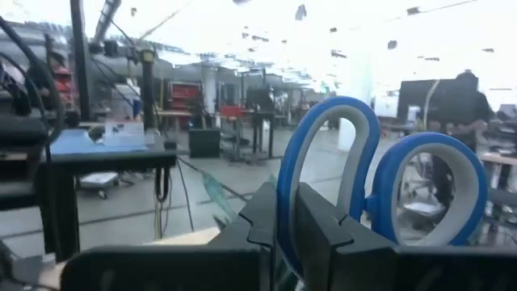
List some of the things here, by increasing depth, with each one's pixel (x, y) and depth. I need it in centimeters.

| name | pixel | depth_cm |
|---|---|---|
| white box | [117, 133] | 87.3 |
| black monitor | [411, 93] | 272.2 |
| black bin | [203, 143] | 486.8 |

